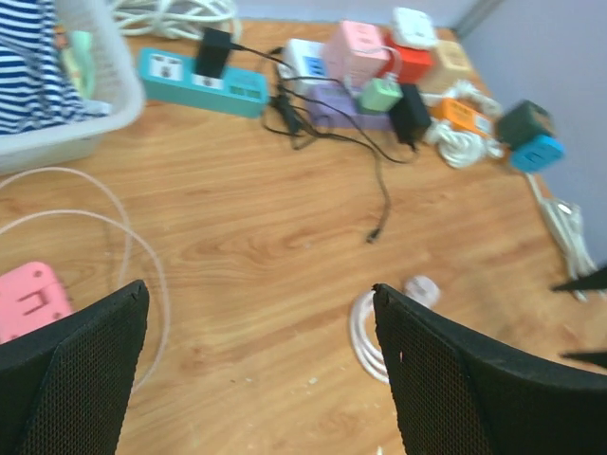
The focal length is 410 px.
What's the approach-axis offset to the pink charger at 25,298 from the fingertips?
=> Around 0.088 m
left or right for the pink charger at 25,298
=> Left
